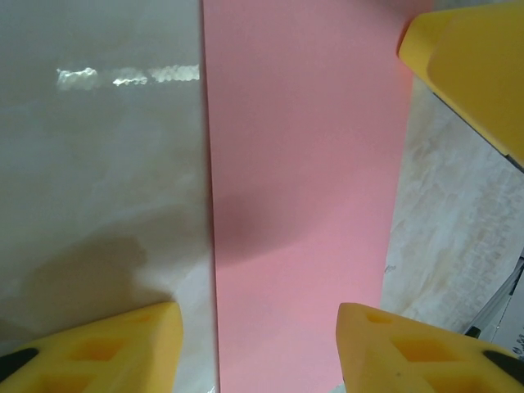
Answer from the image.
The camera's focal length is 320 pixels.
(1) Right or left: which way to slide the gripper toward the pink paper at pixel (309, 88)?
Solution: Right.
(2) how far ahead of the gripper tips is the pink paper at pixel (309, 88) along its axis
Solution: 32 millimeters.
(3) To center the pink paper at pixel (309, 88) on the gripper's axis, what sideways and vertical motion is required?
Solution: 15 millimeters right, 60 millimeters up.
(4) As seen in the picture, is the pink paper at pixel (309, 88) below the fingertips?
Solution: No.
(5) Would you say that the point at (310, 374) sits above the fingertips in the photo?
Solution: No.
